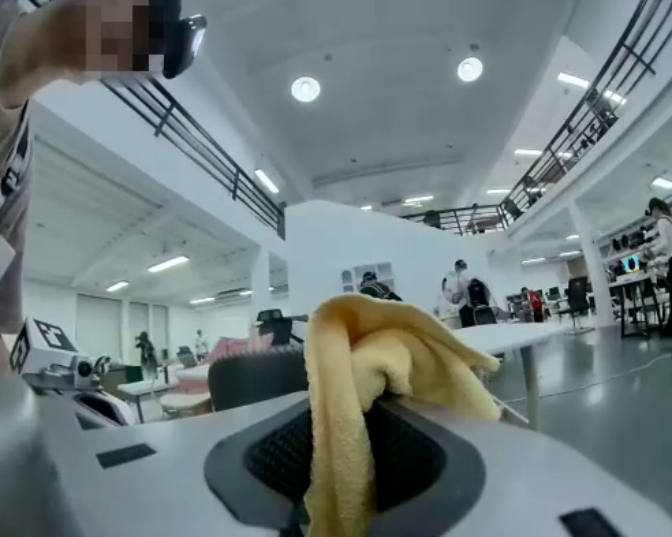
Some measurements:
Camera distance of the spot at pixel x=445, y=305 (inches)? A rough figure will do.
I'd say 132 inches.
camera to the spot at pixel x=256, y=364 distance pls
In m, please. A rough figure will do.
Roughly 0.25 meters from the viewpoint.
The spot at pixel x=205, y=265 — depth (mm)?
Maybe 4492 millimeters.
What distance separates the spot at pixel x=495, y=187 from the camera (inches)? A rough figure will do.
About 268 inches from the camera.
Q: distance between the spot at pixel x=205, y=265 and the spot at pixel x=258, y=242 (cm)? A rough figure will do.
Close to 204 centimeters.
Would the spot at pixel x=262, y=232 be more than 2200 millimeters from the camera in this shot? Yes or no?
yes
